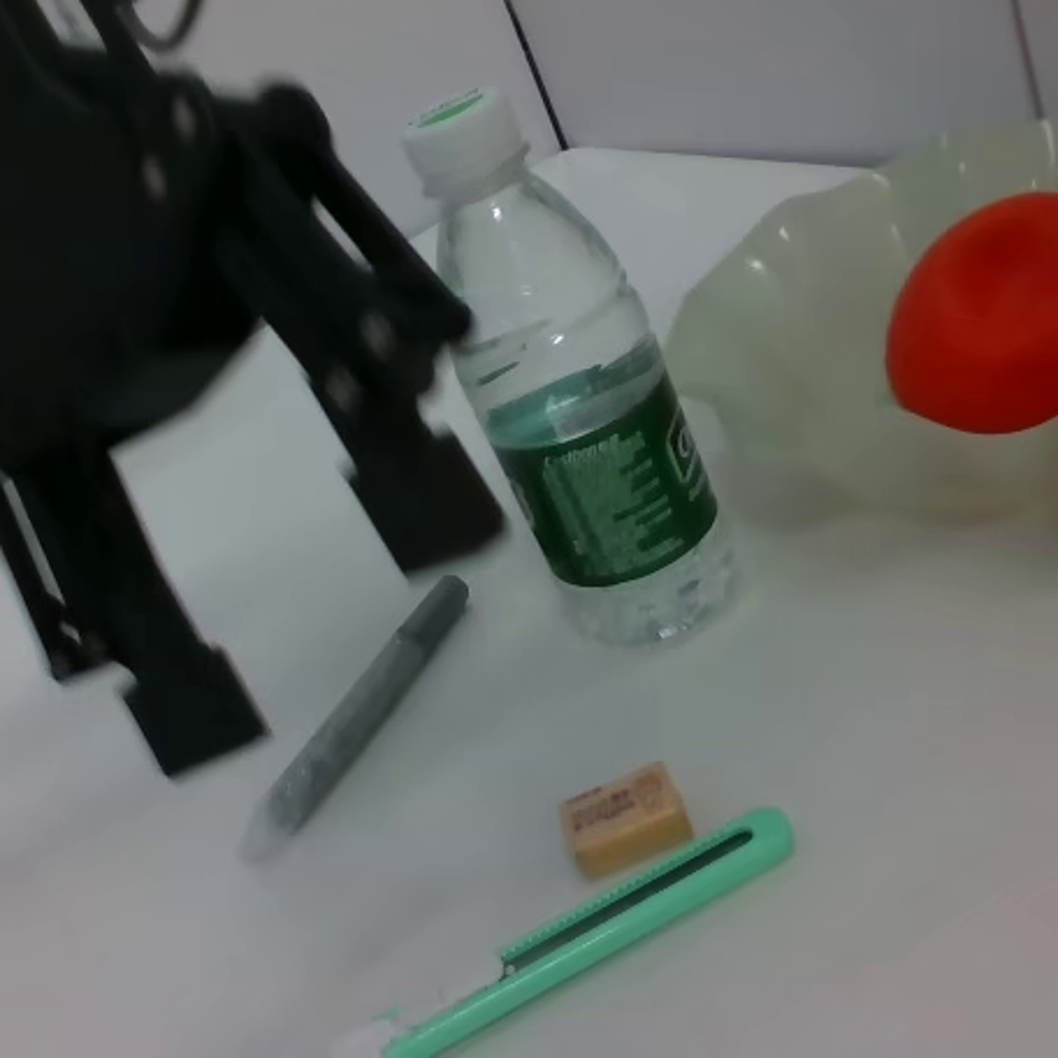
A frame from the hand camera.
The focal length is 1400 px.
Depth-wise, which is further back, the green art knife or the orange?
The orange, by depth.
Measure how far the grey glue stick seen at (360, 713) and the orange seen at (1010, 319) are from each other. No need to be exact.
Somewhere around 24 centimeters.
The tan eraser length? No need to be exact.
About 3 centimeters, I think.
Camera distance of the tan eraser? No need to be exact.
About 37 centimeters from the camera.
